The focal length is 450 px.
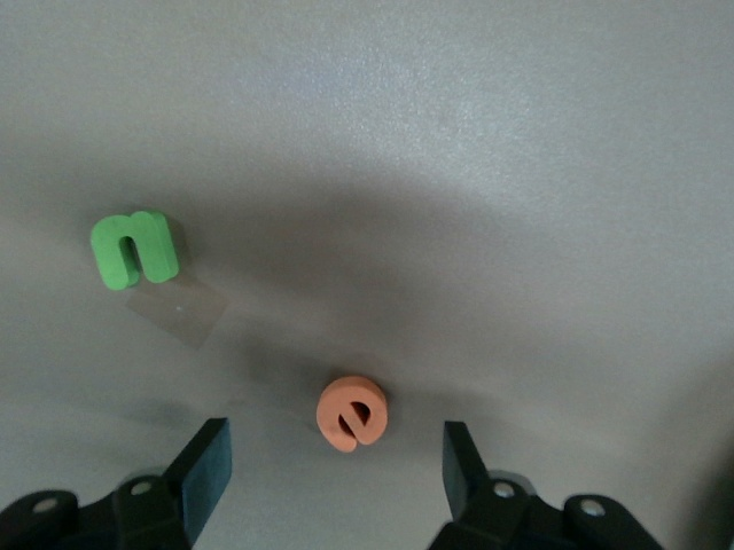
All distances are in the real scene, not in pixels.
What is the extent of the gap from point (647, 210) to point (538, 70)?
60mm

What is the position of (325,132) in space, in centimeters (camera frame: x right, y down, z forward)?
(-1.5, -4.7, 14.4)

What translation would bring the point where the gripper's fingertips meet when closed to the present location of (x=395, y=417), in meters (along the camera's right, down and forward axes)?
(0.020, -0.007, 0.003)

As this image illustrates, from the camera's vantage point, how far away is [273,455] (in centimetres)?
17.0

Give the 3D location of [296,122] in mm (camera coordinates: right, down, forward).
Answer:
(-24, -50, 143)

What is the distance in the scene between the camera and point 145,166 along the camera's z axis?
0.146 metres

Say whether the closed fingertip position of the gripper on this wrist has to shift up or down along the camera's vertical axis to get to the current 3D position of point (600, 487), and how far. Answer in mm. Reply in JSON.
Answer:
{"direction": "down", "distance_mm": 24}

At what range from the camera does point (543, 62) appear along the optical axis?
13.9 centimetres

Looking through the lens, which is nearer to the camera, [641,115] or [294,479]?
[641,115]

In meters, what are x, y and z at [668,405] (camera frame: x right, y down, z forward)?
(0.113, 0.049, 0.166)

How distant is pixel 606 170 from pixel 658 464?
0.117 meters

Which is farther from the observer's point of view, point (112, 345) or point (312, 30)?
point (112, 345)

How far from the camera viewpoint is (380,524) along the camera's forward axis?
178mm

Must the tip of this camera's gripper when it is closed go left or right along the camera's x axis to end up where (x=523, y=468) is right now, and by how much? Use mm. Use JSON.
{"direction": "right", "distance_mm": 71}

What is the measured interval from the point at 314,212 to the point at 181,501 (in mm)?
93

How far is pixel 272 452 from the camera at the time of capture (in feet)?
0.558

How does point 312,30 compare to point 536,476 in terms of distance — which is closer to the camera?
point 312,30

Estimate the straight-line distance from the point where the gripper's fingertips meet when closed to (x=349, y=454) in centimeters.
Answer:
1.1

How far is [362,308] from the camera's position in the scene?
0.157 m

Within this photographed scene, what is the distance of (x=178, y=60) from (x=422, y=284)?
0.107 meters

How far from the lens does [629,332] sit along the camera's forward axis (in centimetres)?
16.0

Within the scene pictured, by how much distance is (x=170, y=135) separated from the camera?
14.4cm

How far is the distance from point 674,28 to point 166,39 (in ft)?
0.520

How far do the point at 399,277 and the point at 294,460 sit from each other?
0.083 meters

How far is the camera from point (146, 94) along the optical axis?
14.1 cm
